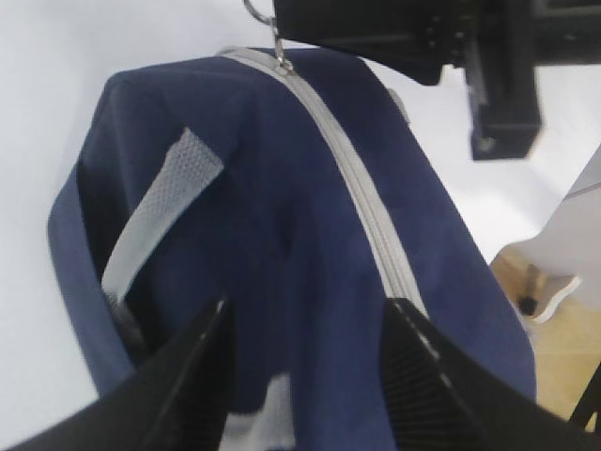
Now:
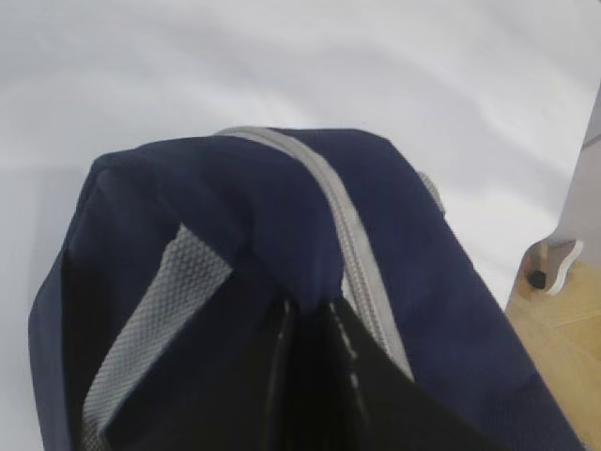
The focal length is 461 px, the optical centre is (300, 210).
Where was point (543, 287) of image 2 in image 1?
[531, 313]
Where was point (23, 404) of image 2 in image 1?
[33, 255]
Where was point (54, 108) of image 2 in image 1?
[110, 21]
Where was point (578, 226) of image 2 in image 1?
[579, 263]
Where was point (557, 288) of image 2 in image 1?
[544, 318]
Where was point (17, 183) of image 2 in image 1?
[66, 77]
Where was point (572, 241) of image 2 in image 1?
[570, 275]
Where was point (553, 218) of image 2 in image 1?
[535, 226]
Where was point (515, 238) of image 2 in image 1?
[492, 234]
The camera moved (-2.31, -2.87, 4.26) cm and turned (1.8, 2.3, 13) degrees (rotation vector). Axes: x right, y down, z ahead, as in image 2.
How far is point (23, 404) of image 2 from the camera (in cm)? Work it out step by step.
In image 1: (33, 255)
Lens distortion: small
Without the rotation = (33, 255) rotated by (-1.8, -2.3, -13) degrees = (26, 334)
Disparity in y = 334 - 404 = -70 px
Pixels from centre = 334 - 210 = 124 px
Depth = (focal length × move down - pixels from centre × move ahead) / disparity = (461 × (-2.87) - 124 × 4.26) / (-70) = (-1323.07 - 528.24) / (-70) = -1851.31 / (-70) = 26.4 cm
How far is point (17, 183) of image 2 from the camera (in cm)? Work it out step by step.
In image 1: (66, 77)
Lens distortion: small
Without the rotation = (66, 77) rotated by (-1.8, -2.3, -13) degrees = (21, 148)
Disparity in y = 148 - 183 = -35 px
Pixels from centre = 148 - 210 = -62 px
Depth = (focal length × move down - pixels from centre × move ahead) / disparity = (461 × (-2.87) - (-62) × 4.26) / (-35) = (-1323.07 - (-264.12)) / (-35) = -1058.95 / (-35) = 30.3 cm
